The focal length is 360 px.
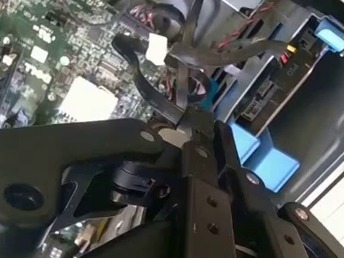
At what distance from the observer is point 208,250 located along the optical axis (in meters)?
0.074

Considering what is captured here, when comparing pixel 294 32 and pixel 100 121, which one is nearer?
pixel 100 121

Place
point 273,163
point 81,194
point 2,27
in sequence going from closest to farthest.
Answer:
point 81,194 → point 273,163 → point 2,27

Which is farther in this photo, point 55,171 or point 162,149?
point 162,149

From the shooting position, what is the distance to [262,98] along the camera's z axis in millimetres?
205

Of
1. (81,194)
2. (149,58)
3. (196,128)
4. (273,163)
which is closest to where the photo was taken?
(81,194)

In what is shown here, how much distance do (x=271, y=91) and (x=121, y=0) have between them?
179mm

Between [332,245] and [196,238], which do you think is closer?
[196,238]

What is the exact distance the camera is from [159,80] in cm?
34.0

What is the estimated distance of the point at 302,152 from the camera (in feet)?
0.819

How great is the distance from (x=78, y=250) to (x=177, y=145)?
34.7 centimetres

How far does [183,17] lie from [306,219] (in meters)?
0.242

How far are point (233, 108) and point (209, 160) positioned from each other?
104mm

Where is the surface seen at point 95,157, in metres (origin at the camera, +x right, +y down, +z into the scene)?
(-0.019, 0.007, 0.092)

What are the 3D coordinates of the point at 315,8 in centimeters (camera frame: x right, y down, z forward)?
(7.7, -6.5, 19.1)

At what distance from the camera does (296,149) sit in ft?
0.851

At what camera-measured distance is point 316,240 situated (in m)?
0.102

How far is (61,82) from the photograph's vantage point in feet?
1.151

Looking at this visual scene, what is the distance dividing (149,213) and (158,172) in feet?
0.046

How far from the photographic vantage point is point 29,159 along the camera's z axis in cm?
8.0

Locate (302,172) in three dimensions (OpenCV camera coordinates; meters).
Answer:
(0.088, 0.029, 0.236)

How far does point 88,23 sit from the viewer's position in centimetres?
32.4

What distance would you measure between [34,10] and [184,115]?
0.239 m
